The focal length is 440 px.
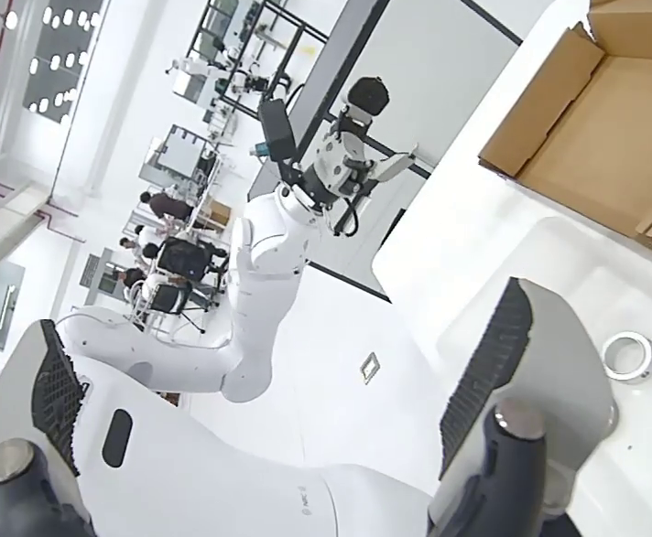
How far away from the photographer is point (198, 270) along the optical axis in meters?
3.60

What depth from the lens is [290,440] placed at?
122.56 inches

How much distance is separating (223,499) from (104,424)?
143 mm

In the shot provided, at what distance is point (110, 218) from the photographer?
5799mm

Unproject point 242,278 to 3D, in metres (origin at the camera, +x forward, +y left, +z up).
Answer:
(0.653, 0.134, -0.018)

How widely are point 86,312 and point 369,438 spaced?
77.77 inches

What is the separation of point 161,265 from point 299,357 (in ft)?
4.46

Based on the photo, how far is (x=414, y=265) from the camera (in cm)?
87.8

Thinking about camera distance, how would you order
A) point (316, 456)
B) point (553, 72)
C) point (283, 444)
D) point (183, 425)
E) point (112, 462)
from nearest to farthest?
point (112, 462) → point (183, 425) → point (553, 72) → point (316, 456) → point (283, 444)

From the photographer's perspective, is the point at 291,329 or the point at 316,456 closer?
the point at 316,456

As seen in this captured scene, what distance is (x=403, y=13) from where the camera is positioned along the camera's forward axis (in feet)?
3.31

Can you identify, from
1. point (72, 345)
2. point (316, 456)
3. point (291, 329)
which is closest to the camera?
point (72, 345)

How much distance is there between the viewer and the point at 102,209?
18.880 feet

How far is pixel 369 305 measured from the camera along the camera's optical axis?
116.02 inches

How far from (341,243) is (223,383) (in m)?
0.53

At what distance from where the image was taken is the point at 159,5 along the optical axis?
17.100 feet

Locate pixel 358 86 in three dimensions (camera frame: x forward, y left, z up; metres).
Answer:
(0.538, -0.033, 0.214)

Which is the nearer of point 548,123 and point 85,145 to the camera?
point 548,123

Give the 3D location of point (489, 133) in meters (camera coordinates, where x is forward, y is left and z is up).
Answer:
(0.819, -0.284, 0.239)

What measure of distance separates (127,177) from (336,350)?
4187 mm

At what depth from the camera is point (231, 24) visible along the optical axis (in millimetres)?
5365

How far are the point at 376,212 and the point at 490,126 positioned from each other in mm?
379

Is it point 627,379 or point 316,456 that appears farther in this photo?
point 316,456
